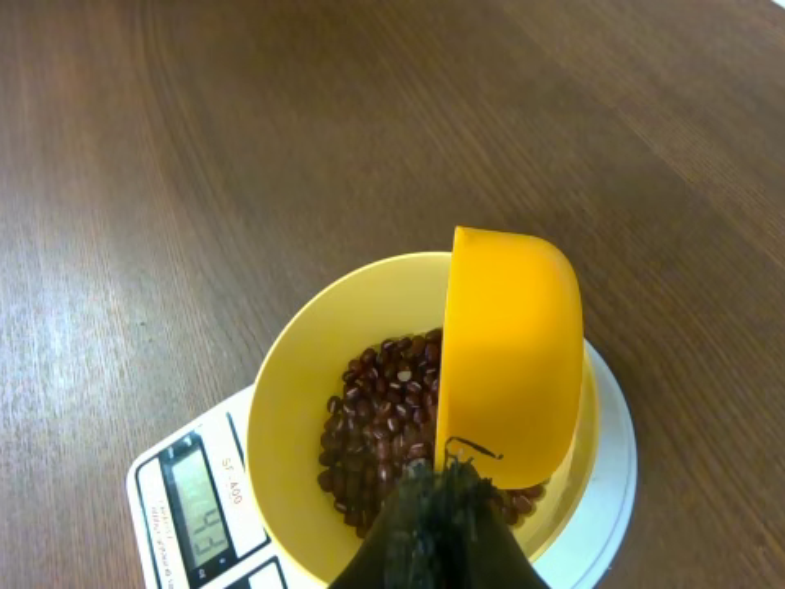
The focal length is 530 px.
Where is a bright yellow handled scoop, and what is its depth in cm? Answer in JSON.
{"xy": [511, 357], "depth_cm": 11.8}
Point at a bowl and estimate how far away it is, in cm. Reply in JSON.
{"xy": [380, 303], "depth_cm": 21.7}
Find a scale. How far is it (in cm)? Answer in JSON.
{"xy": [210, 548], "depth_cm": 22.9}
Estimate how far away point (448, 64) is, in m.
0.387
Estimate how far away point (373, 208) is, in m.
0.332
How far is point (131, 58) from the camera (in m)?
0.460
